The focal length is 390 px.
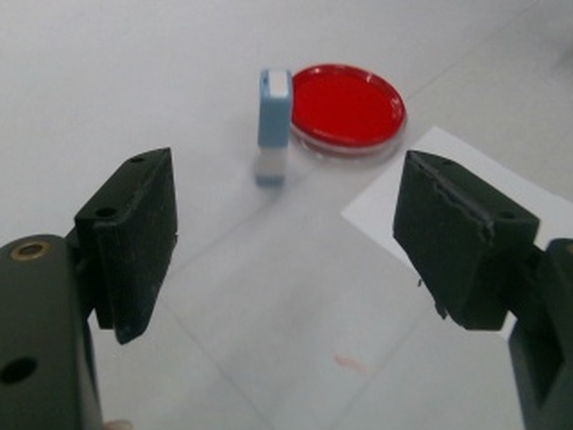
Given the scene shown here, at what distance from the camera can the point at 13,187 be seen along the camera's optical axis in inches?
7.56

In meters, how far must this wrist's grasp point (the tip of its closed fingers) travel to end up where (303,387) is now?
0.088

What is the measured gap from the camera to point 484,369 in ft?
0.556

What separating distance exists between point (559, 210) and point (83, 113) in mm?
285

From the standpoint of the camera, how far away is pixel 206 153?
0.223 meters

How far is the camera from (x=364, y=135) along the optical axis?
0.228 metres

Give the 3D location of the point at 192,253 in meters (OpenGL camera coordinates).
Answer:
(-0.045, -0.018, -0.183)

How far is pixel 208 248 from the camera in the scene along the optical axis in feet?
0.611

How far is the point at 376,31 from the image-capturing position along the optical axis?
12.79 inches

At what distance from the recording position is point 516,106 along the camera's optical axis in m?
0.284

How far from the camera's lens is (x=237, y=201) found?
0.205 m

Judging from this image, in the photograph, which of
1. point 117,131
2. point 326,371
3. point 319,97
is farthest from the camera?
point 319,97

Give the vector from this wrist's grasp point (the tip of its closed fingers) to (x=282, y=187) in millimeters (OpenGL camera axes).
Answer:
(-1, 11, -107)

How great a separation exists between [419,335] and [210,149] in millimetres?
147

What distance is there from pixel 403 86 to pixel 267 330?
0.670ft

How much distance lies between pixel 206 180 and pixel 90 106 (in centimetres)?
9.5

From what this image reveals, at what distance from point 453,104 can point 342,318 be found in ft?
0.602

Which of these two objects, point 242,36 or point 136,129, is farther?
point 242,36

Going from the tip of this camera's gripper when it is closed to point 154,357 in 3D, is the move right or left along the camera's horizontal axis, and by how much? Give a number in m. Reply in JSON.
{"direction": "left", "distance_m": 0.051}

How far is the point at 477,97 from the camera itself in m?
0.285

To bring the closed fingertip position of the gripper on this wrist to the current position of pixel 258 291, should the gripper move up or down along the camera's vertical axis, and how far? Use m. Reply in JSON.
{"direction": "down", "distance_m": 0.039}

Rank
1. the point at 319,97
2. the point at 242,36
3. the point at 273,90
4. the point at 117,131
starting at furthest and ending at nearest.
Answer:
the point at 242,36
the point at 319,97
the point at 117,131
the point at 273,90

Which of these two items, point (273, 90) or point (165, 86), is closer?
point (273, 90)

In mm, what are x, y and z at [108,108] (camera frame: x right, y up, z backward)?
(-111, 66, -235)

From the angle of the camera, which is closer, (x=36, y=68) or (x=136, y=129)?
(x=136, y=129)

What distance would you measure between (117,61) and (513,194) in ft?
0.880

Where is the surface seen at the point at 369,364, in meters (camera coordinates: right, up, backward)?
(0.034, -0.062, -0.164)
